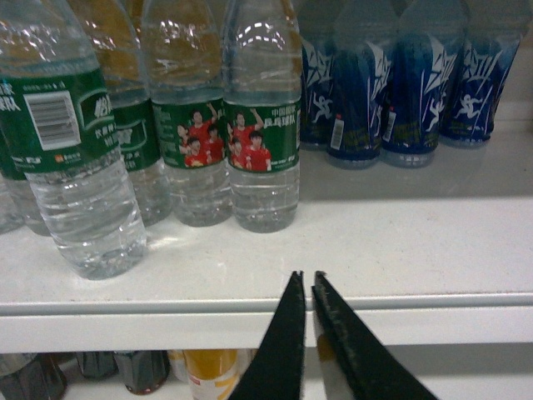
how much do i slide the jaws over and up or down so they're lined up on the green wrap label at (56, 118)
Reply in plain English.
Before approaching the green wrap label at (56, 118), the arm must first move 0.131 m to the left and 0.021 m up.
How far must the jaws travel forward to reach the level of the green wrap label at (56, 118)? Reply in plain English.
The gripper's remaining advance to be level with the green wrap label at (56, 118) is 0.107 m.
